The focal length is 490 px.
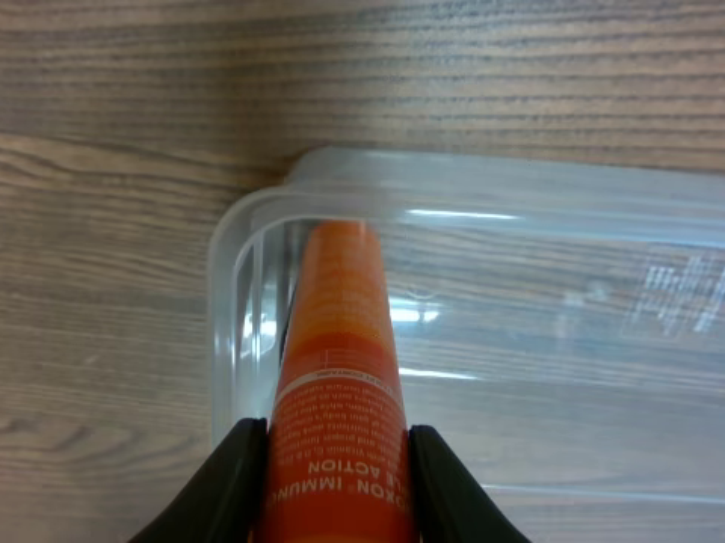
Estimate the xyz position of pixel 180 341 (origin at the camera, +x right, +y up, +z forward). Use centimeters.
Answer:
(-9.3, -3.6, 24.5)

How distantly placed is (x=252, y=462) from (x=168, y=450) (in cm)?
23.4

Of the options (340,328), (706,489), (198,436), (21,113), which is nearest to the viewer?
(340,328)

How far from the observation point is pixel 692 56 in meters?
0.198

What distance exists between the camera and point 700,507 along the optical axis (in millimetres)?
313

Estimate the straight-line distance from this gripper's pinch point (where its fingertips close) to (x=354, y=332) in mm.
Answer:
25

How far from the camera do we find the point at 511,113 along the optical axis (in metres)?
0.204

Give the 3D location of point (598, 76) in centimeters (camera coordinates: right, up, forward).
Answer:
(9.4, 7.8, 20.0)

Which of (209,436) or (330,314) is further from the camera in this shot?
(209,436)

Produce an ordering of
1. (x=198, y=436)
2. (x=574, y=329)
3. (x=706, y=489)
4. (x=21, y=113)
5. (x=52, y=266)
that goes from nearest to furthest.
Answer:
(x=21, y=113) → (x=52, y=266) → (x=574, y=329) → (x=198, y=436) → (x=706, y=489)

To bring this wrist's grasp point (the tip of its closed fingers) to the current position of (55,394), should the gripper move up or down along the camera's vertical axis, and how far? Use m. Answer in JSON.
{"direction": "down", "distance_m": 0.033}

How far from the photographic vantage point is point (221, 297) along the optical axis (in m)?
0.234

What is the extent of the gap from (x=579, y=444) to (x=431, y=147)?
0.637 ft

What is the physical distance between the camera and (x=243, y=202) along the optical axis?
214 mm

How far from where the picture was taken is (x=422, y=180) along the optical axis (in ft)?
0.702

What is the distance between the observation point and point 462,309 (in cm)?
24.4

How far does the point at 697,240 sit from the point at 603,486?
160mm

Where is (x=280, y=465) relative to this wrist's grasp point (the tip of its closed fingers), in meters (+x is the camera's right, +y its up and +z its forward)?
(-0.007, 0.003, -0.018)

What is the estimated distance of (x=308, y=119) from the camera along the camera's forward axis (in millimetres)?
201

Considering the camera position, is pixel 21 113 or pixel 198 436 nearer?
pixel 21 113

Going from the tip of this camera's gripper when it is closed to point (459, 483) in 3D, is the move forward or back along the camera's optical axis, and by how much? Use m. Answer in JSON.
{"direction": "back", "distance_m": 0.025}

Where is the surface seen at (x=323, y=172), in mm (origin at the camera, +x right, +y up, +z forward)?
(-17, 42, 210)

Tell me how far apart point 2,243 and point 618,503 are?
0.372 m

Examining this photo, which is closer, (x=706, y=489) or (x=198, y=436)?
(x=198, y=436)

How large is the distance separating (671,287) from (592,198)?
0.066 m

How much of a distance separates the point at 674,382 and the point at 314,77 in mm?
241

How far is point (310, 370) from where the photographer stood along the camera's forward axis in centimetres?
9.6
